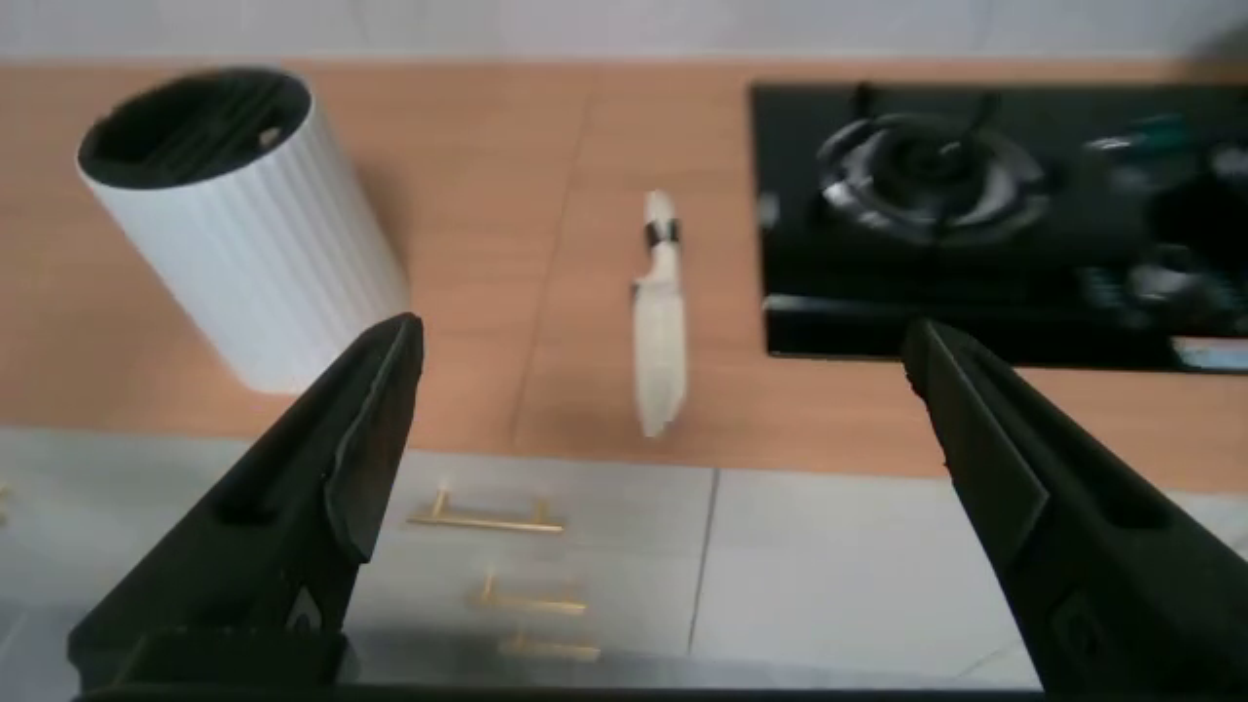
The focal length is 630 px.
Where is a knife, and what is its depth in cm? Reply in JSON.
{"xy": [663, 336], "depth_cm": 48.5}
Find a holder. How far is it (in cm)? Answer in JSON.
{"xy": [246, 223], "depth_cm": 38.9}
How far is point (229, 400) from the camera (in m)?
0.493
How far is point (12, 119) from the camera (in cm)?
76.0
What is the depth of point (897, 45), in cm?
75.8
